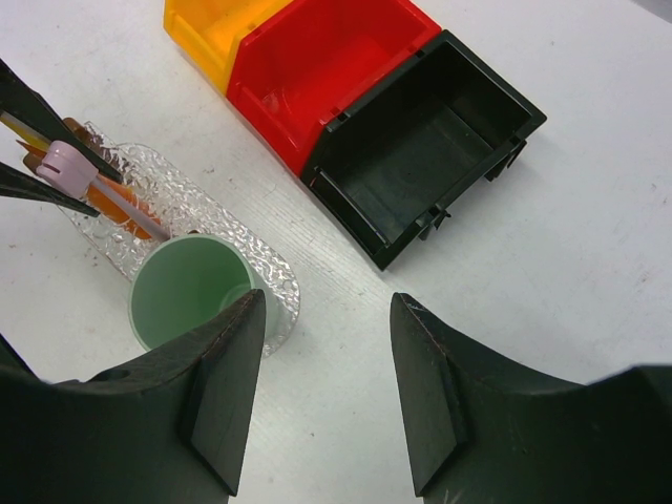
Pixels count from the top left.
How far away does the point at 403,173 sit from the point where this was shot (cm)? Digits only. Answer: 41.5
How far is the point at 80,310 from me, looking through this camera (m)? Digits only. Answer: 0.416
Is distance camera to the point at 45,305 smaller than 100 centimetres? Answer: yes
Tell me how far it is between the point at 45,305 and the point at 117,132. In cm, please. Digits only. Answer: 20.0
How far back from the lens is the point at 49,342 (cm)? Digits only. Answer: 41.2
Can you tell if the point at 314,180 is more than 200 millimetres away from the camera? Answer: yes
